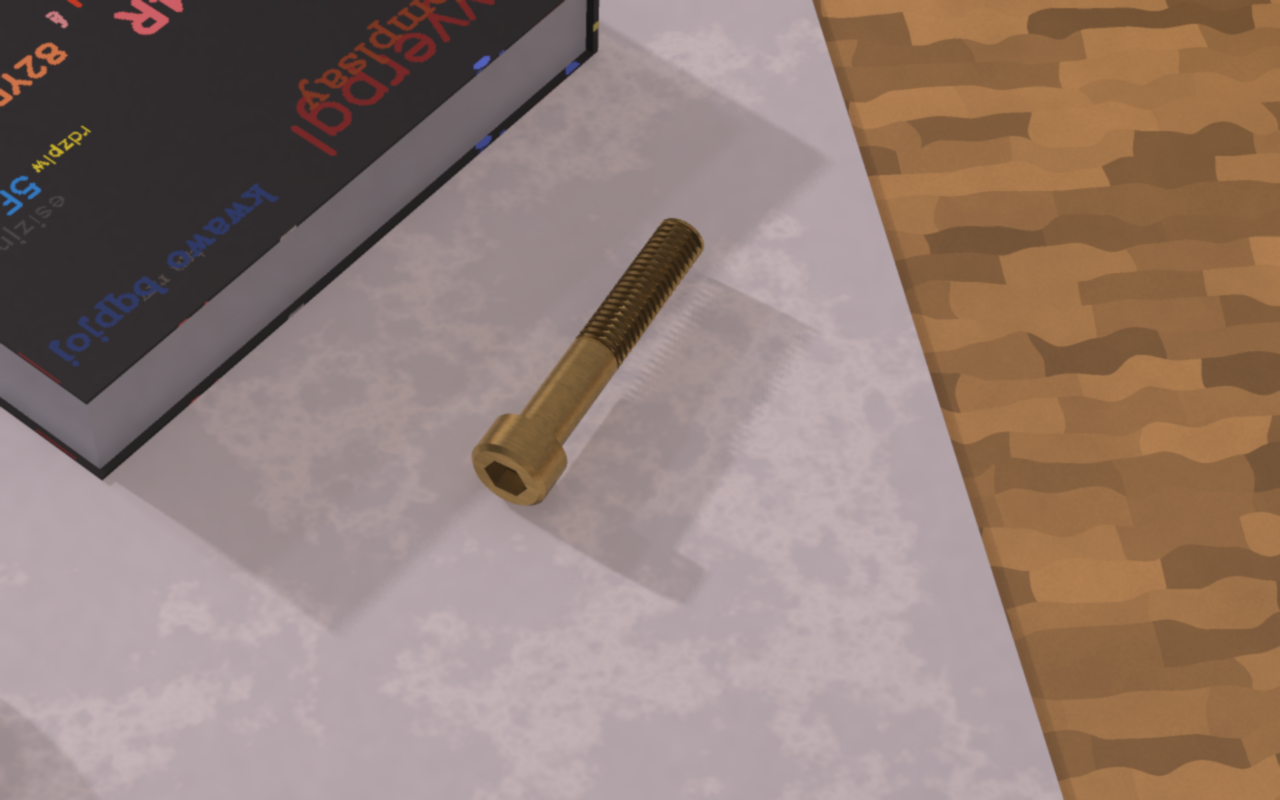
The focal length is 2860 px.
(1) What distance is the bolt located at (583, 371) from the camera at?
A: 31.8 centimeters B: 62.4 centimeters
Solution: B: 62.4 centimeters
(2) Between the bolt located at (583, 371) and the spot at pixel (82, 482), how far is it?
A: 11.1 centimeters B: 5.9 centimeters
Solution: A: 11.1 centimeters
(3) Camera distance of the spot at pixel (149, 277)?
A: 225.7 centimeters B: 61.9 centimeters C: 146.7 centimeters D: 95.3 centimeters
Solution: B: 61.9 centimeters
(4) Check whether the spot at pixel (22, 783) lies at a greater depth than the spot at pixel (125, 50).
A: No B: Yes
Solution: A: No
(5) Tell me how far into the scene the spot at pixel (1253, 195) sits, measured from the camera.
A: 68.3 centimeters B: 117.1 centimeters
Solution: A: 68.3 centimeters
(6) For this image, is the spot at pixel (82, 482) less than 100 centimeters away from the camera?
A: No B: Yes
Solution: B: Yes
